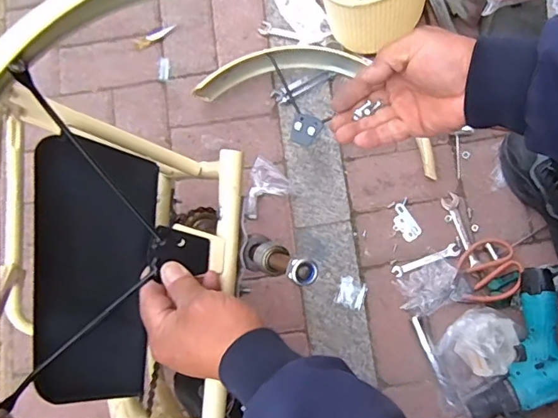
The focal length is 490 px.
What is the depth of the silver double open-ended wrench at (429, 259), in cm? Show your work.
Opposite edges: (392, 273), (460, 247)
Physical span parallel to the image plane ≈ 12.3 cm
Span in the image = sqrt((460 - 392)^2 + (273 - 247)^2) = 73 px
Depth = focal length * physical span / span in the image = 490 * 12.3 / 73 = 82.6 cm
